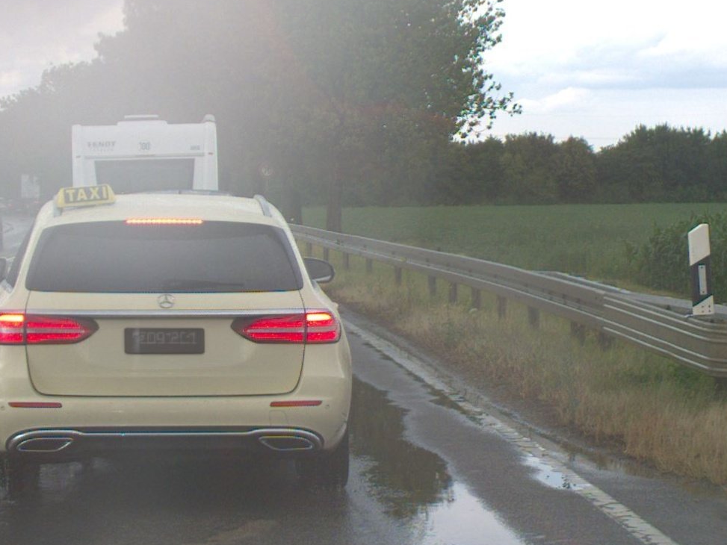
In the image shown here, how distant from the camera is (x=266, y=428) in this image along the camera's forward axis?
37.7ft

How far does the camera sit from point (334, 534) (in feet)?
37.3

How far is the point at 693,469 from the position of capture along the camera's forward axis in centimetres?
1331

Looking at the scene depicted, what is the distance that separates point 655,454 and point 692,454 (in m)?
0.38

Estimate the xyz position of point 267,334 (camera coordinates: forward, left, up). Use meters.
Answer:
(11.51, 0.43, -0.28)

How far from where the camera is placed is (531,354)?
2049 cm

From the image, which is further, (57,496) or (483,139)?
(483,139)

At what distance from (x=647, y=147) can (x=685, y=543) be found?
16.6ft

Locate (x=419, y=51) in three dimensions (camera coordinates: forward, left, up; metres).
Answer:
(78.44, -1.72, 6.74)

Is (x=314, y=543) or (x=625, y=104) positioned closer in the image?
(x=314, y=543)

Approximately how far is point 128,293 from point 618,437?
4.40 meters

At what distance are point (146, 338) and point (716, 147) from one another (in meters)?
5.36

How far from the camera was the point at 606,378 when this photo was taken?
58.0 ft

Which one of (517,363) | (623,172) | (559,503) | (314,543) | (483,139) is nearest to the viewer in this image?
(314,543)

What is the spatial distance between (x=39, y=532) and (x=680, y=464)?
373cm

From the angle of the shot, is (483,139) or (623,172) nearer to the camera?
(623,172)

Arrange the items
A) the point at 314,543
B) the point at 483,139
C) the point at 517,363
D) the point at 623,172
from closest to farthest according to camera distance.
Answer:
the point at 314,543 < the point at 623,172 < the point at 517,363 < the point at 483,139

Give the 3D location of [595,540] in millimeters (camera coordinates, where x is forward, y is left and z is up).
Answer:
(10948, -984, -1132)

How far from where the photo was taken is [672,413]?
50.5ft

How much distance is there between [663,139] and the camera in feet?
51.9

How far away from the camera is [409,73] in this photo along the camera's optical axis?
77.8 meters

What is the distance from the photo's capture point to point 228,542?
11.2m

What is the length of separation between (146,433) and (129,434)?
78mm
